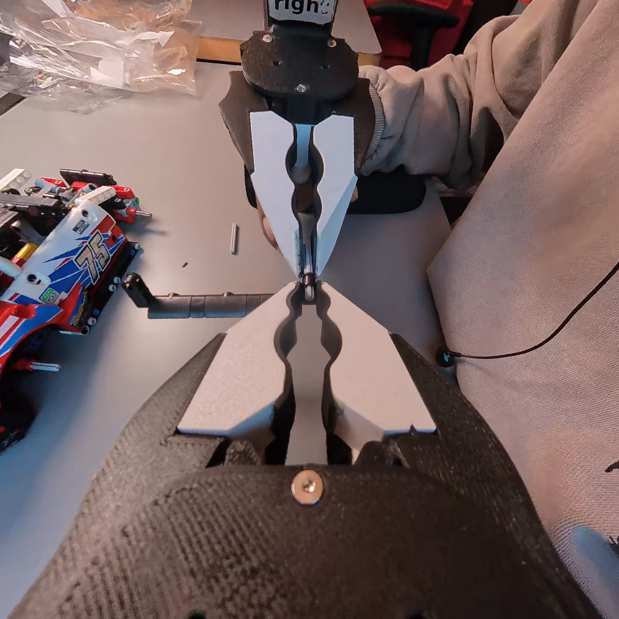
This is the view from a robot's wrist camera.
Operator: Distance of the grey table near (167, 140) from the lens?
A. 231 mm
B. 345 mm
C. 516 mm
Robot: B
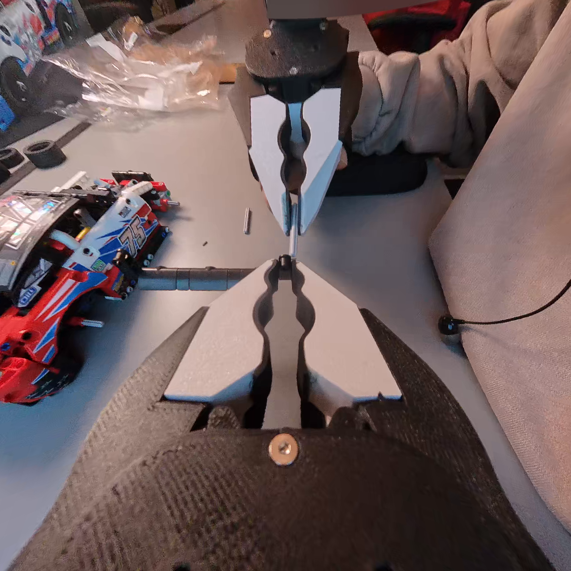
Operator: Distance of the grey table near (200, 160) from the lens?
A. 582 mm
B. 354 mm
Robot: B
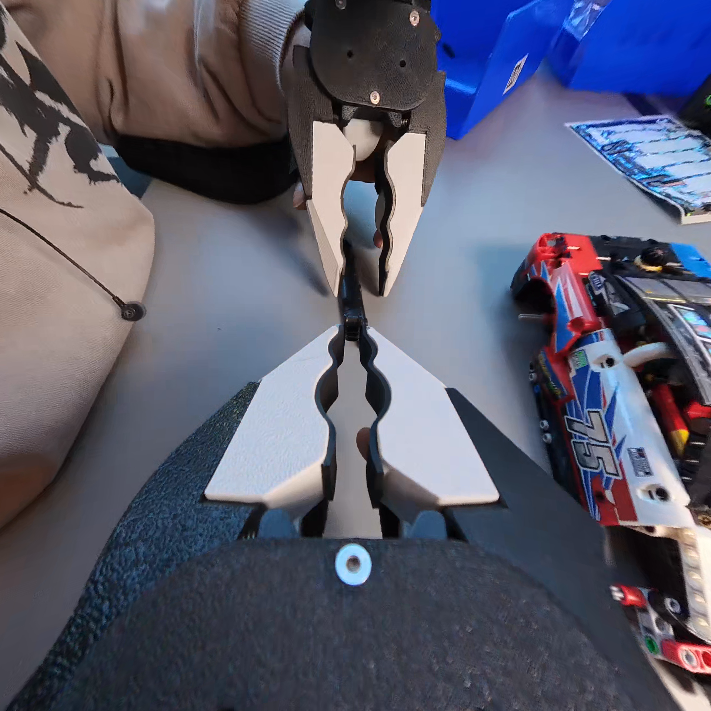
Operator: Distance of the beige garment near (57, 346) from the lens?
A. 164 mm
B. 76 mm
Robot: A
